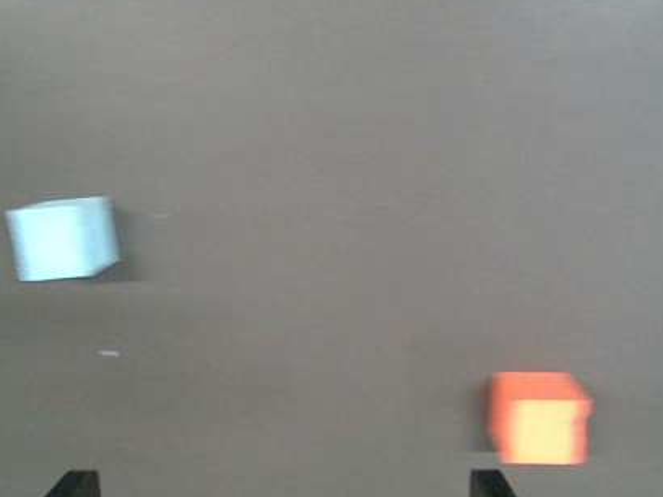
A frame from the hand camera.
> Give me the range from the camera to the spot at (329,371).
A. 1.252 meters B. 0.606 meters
B.
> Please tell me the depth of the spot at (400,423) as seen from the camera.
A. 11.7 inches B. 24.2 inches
B.
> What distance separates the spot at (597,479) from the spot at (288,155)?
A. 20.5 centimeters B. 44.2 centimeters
B.
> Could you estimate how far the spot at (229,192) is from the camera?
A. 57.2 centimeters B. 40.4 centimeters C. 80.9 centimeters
A.
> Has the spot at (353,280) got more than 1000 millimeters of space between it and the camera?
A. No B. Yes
A.
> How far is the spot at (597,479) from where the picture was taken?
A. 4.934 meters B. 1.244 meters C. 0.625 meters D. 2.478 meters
C.
